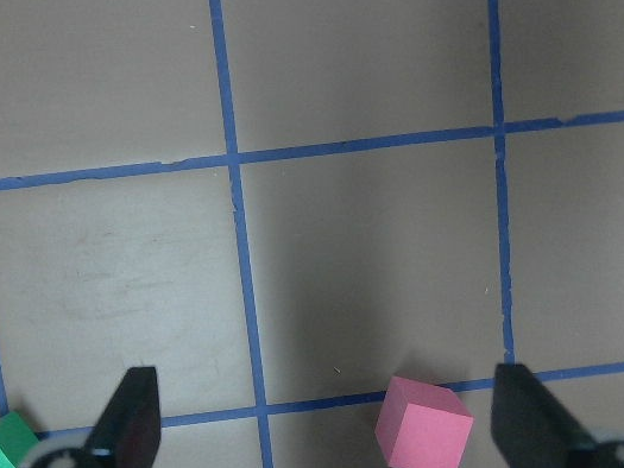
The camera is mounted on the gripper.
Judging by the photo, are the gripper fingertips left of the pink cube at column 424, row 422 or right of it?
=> Left
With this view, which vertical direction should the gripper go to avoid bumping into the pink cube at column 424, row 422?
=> Up
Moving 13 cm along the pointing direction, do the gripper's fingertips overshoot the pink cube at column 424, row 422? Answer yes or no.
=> No
